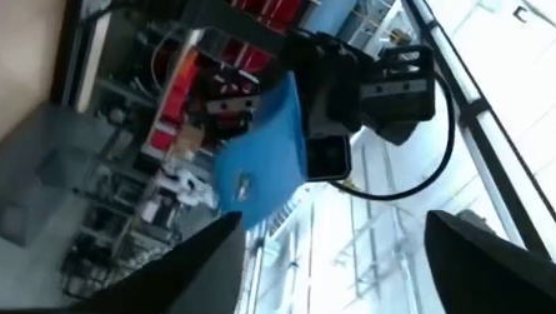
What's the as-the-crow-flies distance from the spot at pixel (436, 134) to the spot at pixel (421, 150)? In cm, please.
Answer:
21.5 cm
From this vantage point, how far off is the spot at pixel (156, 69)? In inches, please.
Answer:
154.4 in
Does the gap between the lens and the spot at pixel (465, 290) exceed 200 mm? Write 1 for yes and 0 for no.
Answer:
0
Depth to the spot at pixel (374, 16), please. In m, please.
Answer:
4.550 m
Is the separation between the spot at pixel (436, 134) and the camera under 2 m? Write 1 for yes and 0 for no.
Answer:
0
